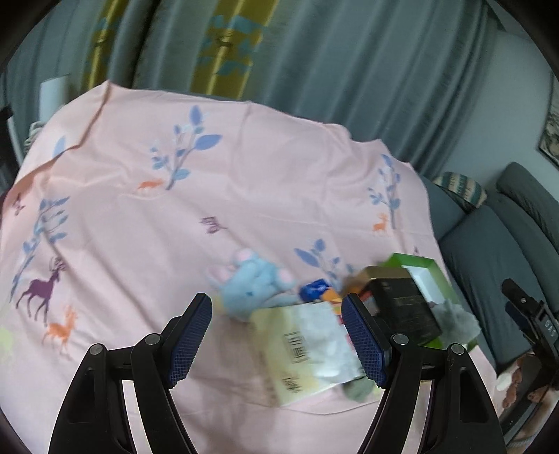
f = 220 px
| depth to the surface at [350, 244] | 492 millimeters |
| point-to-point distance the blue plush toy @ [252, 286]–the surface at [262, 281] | 16 millimeters |
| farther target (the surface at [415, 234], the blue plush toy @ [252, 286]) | The surface at [415, 234] |
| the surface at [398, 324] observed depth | 239 millimeters |
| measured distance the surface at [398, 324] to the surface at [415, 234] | 454 millimeters |
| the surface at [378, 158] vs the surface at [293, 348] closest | The surface at [293, 348] |
